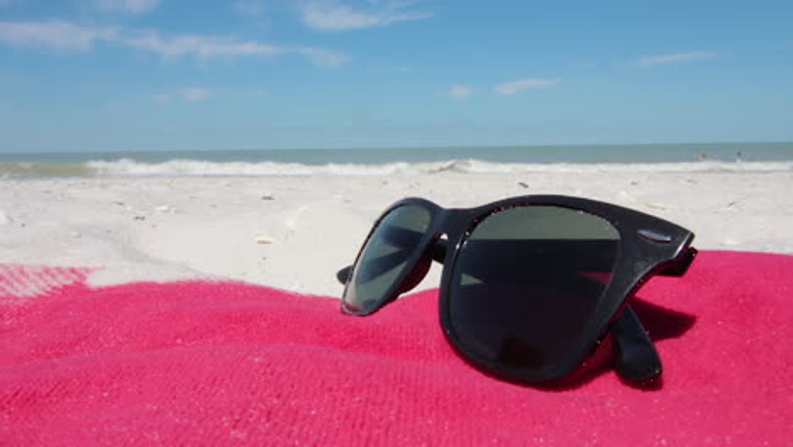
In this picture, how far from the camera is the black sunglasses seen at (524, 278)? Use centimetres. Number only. 31
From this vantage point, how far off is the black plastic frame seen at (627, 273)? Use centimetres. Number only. 28
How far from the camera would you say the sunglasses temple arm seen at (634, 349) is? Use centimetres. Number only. 28
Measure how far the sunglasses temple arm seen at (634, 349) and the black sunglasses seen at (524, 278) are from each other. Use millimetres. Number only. 48
